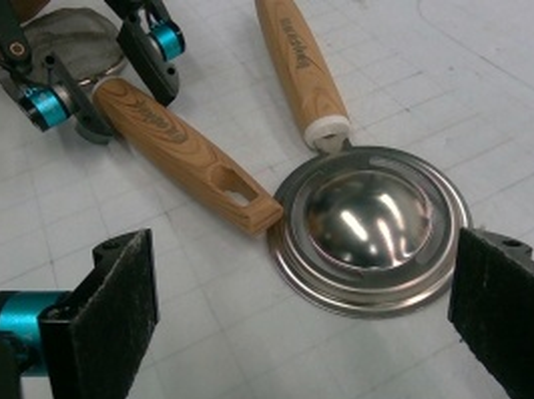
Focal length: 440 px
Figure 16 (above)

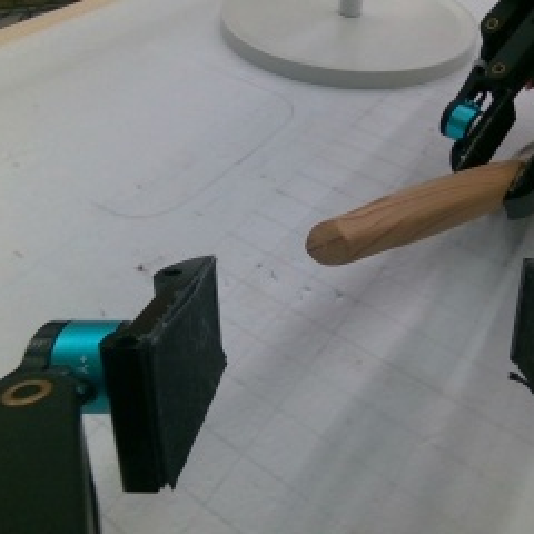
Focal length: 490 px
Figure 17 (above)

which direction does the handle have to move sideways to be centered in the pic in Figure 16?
right
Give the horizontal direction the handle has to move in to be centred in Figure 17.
left
